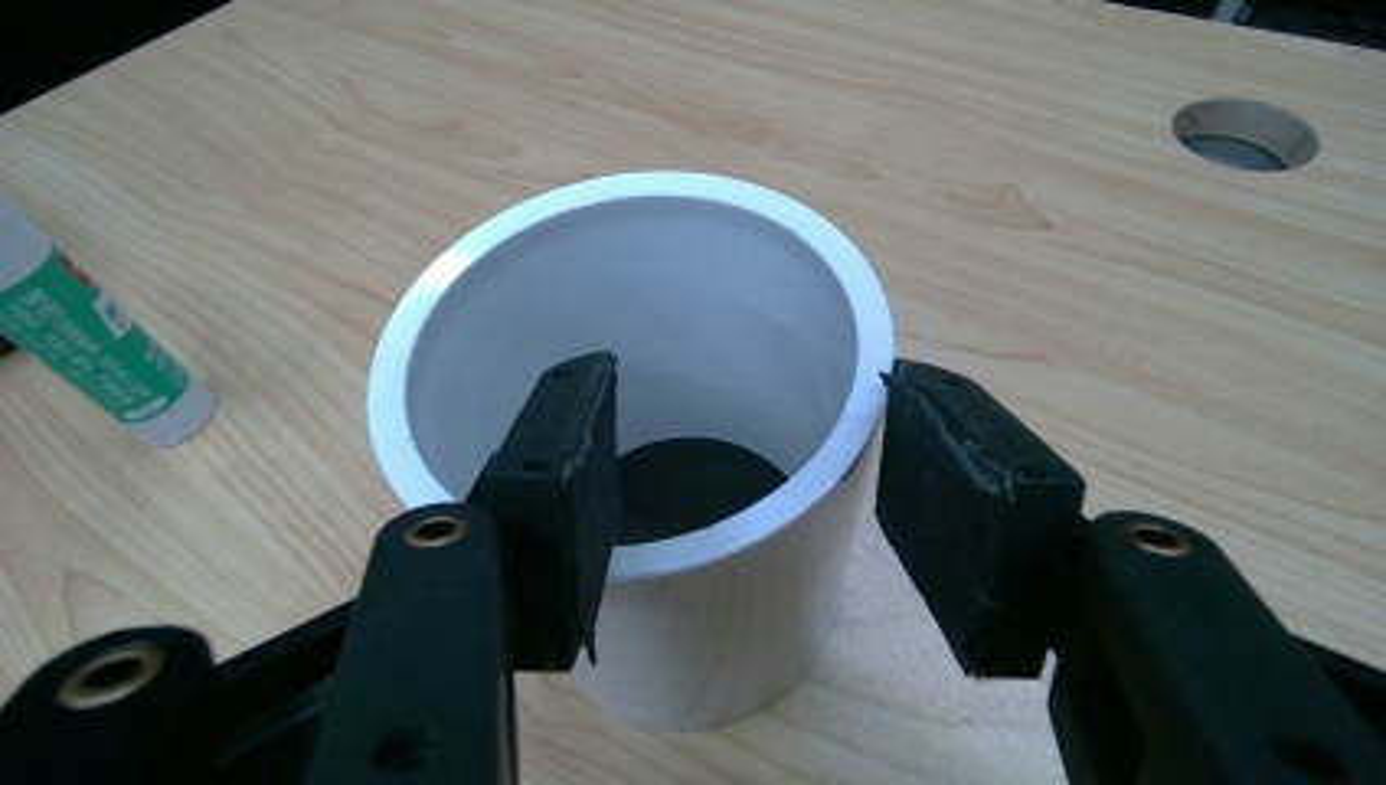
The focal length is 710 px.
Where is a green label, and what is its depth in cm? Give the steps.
Position in the image: (99, 335)
Edge pixels: (63, 374), (120, 311)
Apparent size = sqrt((120 - 63)**2 + (374 - 311)**2) = 85 px
Physical size ~ 2.3 cm
Depth = focal length * physical size / apparent size = 710 * 2.3 / 85 = 19.2 cm
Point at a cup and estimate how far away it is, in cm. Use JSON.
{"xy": [655, 296], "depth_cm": 16.7}
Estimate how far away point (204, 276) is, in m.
0.289
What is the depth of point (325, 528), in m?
0.211
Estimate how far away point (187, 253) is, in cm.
30.1
